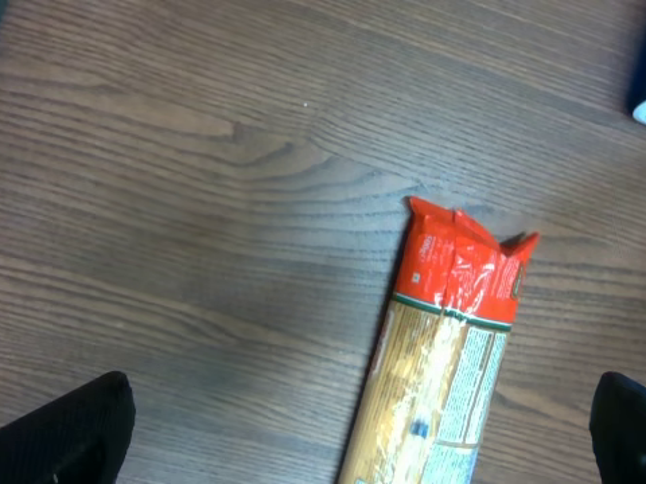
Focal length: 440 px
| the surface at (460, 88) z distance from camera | 30.3 cm |
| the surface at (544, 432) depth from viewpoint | 31.1 cm |
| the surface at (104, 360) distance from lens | 29.2 cm |
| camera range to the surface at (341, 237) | 30.0 cm |
